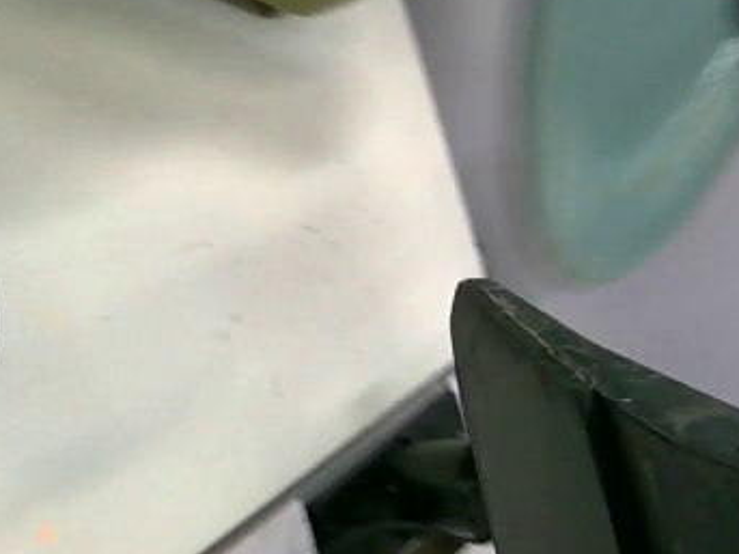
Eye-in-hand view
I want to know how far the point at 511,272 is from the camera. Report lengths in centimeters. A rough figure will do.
Roughly 83 centimeters.

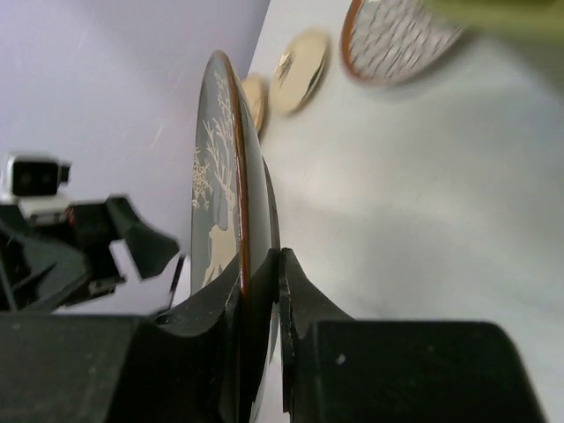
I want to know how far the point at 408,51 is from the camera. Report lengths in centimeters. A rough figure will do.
Roughly 41 centimeters.

